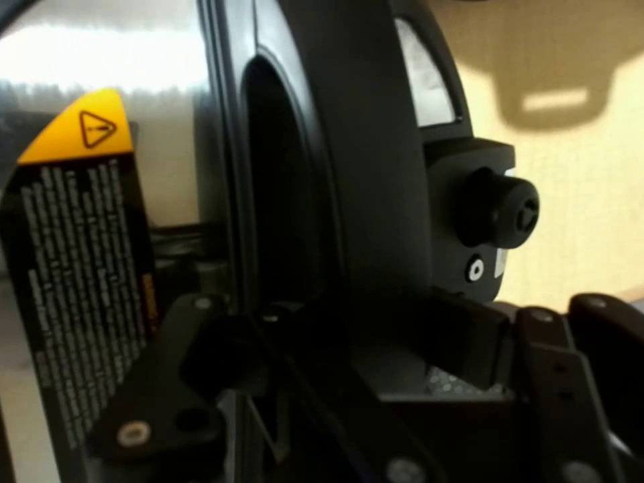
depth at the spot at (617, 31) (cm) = 37.5
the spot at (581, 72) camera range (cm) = 37.9
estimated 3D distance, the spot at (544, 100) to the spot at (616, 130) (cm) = 6.9
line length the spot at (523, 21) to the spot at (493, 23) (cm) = 2.3
